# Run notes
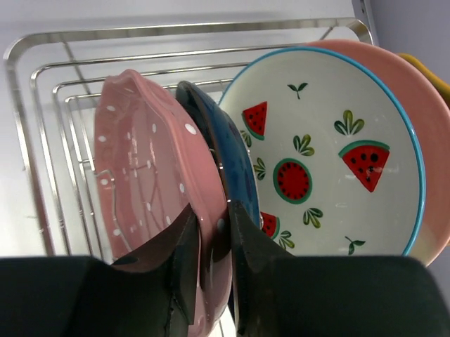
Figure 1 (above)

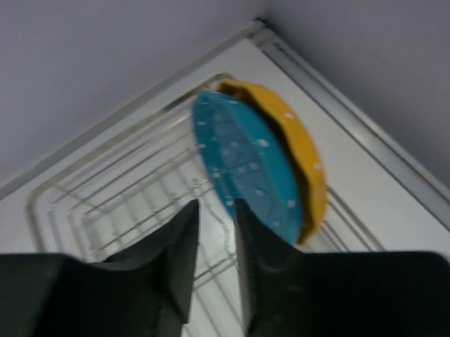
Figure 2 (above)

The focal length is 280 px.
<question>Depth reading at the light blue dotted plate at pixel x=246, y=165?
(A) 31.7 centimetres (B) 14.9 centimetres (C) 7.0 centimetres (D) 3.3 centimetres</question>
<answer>(A) 31.7 centimetres</answer>
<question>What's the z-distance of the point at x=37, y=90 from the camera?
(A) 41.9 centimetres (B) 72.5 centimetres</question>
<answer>(A) 41.9 centimetres</answer>
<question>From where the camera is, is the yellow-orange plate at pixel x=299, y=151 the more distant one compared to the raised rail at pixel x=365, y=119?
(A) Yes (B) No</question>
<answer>(B) No</answer>
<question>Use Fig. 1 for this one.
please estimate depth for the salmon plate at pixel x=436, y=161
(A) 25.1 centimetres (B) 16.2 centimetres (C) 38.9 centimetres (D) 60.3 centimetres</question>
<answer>(B) 16.2 centimetres</answer>
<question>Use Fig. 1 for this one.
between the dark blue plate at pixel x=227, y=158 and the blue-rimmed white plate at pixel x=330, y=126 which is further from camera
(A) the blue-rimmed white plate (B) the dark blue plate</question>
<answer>(A) the blue-rimmed white plate</answer>
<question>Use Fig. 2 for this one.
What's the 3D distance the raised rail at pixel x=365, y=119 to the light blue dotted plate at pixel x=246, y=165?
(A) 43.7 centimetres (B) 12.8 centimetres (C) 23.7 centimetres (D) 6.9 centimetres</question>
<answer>(C) 23.7 centimetres</answer>
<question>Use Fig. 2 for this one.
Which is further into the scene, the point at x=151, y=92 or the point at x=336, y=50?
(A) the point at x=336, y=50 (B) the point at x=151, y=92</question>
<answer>(B) the point at x=151, y=92</answer>
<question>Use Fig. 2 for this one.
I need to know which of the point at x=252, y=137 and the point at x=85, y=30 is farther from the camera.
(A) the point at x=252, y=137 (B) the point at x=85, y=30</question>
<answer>(B) the point at x=85, y=30</answer>
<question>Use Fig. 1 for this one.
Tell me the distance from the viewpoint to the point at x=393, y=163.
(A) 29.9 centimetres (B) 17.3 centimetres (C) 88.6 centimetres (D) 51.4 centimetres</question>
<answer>(B) 17.3 centimetres</answer>
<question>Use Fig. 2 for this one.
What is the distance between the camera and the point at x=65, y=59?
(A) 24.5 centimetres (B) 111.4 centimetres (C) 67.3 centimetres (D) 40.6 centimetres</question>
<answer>(D) 40.6 centimetres</answer>
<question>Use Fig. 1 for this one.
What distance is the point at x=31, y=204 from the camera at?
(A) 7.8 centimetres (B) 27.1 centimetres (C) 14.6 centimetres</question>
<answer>(B) 27.1 centimetres</answer>
